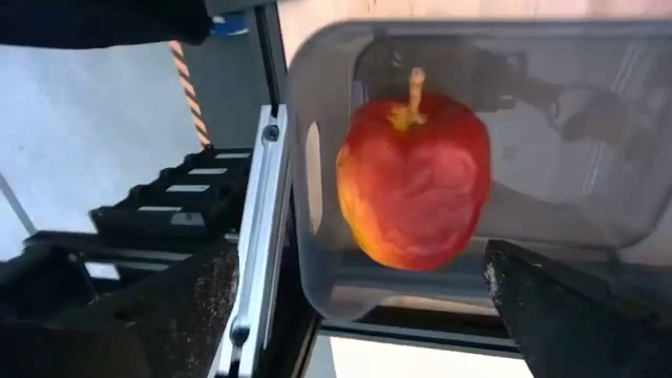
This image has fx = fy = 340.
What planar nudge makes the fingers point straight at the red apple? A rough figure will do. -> right by 0.02 meters, up by 0.01 meters
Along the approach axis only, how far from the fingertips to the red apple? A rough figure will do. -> 0.03 meters
